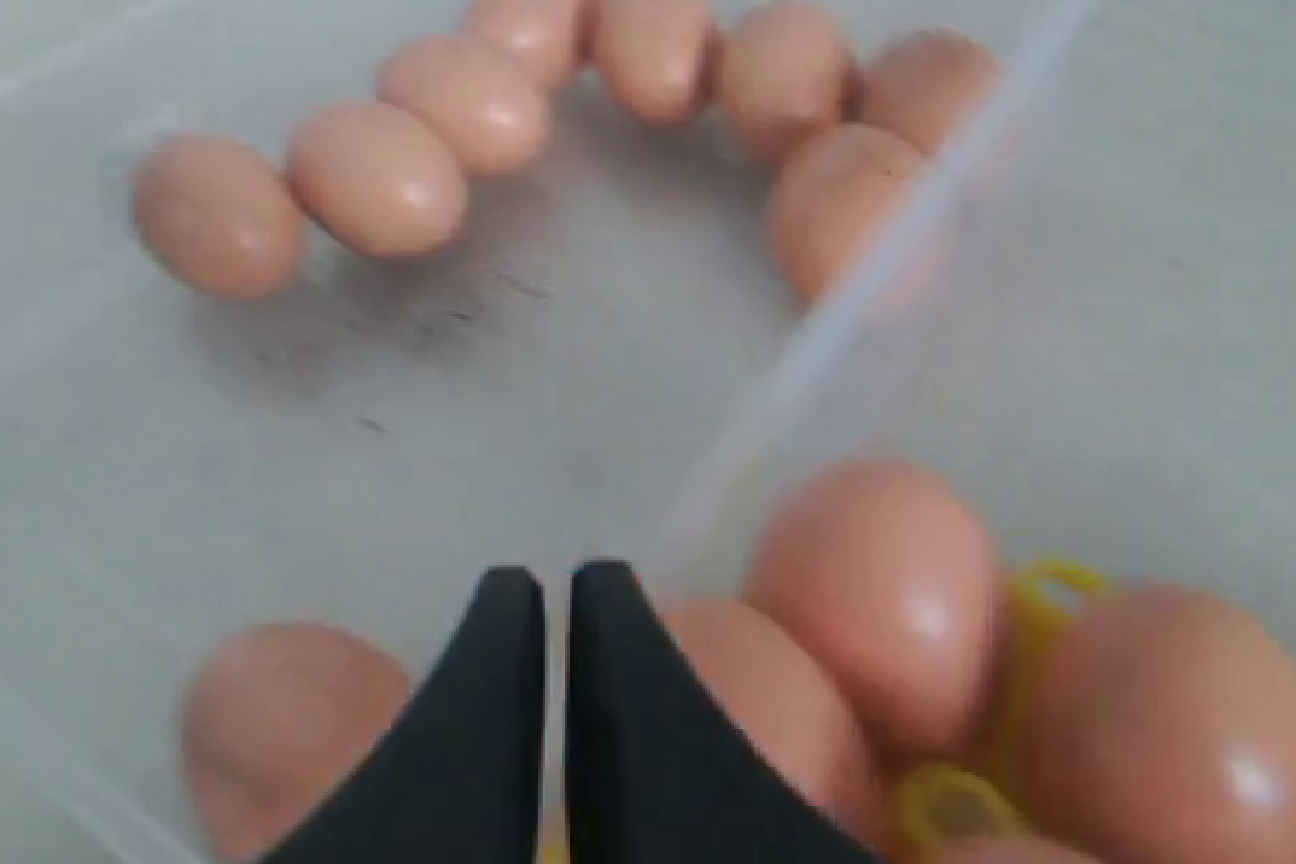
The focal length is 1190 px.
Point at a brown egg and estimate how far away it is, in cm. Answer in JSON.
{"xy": [218, 218], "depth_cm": 31.7}
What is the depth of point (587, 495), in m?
0.285
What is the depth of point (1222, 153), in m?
0.362
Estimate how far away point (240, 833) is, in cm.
19.6
